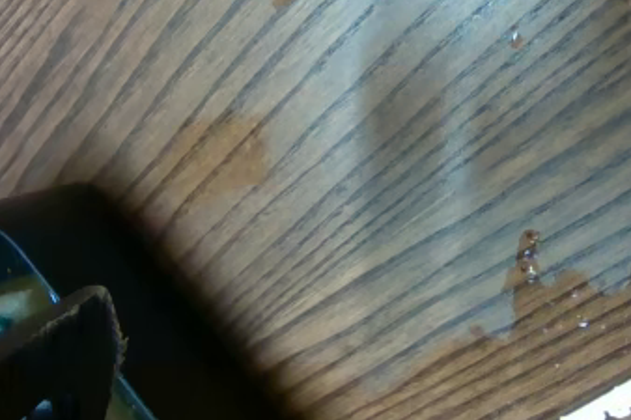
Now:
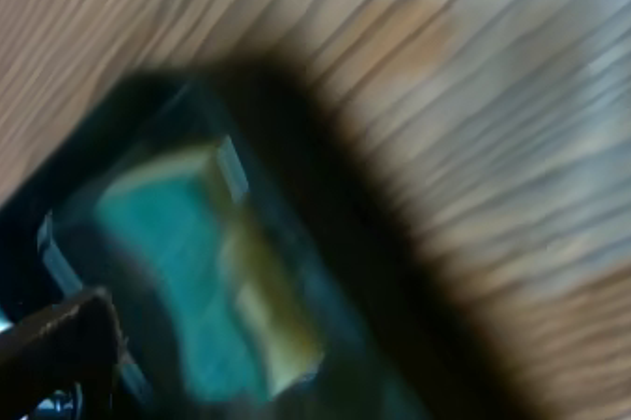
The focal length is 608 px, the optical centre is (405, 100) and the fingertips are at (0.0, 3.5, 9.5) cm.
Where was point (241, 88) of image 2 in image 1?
[61, 218]
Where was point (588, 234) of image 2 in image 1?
[409, 326]
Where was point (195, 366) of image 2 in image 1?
out of view
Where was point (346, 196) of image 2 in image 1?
[176, 318]
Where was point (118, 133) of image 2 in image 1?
out of view
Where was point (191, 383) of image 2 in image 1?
out of view
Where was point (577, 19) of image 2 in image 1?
[377, 130]
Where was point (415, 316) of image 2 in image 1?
out of view
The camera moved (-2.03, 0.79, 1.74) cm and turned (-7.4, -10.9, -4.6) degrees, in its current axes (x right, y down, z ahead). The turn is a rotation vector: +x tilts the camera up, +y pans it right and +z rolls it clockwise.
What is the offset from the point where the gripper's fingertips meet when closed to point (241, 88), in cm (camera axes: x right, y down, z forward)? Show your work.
Match in image 1: (61, 218)
Lens distortion: too large to triangulate
Depth ≈ 18.1 cm
Right of the camera = (x - centre x) × depth / focal length = (241 - 405) × 18.1 / 608 = -4.9 cm
Down from the camera = (y - centre y) × depth / focal length = (88 - 100) × 18.1 / 608 = -0.4 cm
From the fingertips = (right, down, depth) - fingertips = (-4.9, -0.4, 18.1) - (0.0, 3.5, 9.5) = (-4.9, -3.9, 8.6) cm
Would closing now pinch that exact spot? no
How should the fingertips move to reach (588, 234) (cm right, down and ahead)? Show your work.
Match in image 1: (409, 326)
Lens distortion: small
Without the rotation = (409, 326) rotated by (7.4, 10.9, 4.6) degrees = (509, 247)
Parallax in x = 509 - 588 = -79 px
Pixels from centre = 509 - 405 = 104 px
Depth = (focal length × move right - pixels from centre × move ahead) / parallax = (608 × (-2.03) - 104 × 1.74) / (-79) = (-1234.24 - 180.96) / (-79) = -1415.2 / (-79) = 17.9 cm
Right of the camera = (x - centre x) × depth / focal length = (588 - 405) × 17.9 / 608 = 5.4 cm
Down from the camera = (y - centre y) × depth / focal length = (234 - 100) × 17.9 / 608 = 3.9 cm
From the fingertips = (right, down, depth) - fingertips = (5.4, 3.9, 17.9) - (0.0, 3.5, 9.5) = (5.4, 0.4, 8.4) cm
Would closing now pinch that exact spot? no
